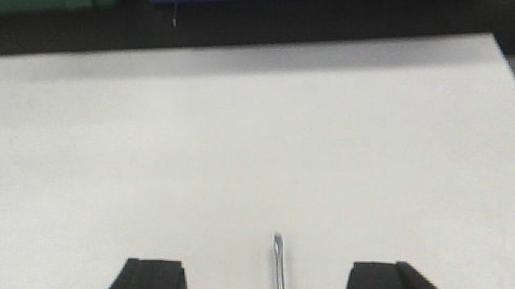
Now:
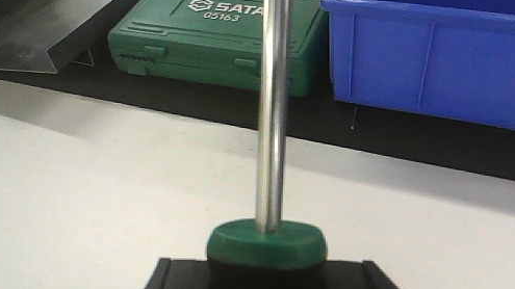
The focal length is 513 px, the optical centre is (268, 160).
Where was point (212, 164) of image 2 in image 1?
[15, 97]
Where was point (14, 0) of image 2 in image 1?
out of view
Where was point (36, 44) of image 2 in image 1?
out of view
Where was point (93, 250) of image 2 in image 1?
out of view
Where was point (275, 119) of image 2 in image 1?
moved
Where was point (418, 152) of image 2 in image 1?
[254, 34]
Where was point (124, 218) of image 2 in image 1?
out of view
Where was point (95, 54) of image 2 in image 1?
out of view
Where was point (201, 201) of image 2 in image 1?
[3, 135]
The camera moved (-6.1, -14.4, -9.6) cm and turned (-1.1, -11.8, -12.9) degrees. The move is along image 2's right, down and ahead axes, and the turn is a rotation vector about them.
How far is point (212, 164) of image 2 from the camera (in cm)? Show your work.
In image 1: (15, 97)
Lens distortion: small
Corrected for the turn = (15, 97) rotated by (1.1, 11.8, 12.9) degrees = (154, 52)
Parallax in y = 52 - 164 = -112 px
Pixels from centre = 52 - 160 = -108 px
Depth = (focal length * move down - pixels from centre * move ahead) / parallax = (513 * (-14.4) - (-108) * (-9.6)) / (-112) = (-7387.2 - 1036.8) / (-112) = -8424 / (-112) = 75.2 cm
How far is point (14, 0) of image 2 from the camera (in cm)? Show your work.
In image 1: out of view, so can't triangulate
Estimated depth ≈ 103.9 cm
